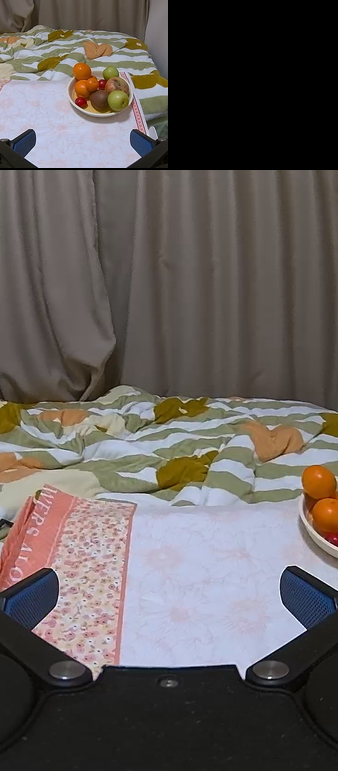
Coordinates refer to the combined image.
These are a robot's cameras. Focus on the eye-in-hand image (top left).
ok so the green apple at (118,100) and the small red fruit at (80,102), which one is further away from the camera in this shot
the small red fruit
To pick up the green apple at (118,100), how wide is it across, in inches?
2.1in
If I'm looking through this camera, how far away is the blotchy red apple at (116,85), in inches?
16.5in
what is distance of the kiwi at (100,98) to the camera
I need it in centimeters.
41.1cm
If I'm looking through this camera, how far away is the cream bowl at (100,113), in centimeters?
42.5cm
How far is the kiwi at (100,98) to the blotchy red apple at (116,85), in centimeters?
6.0cm
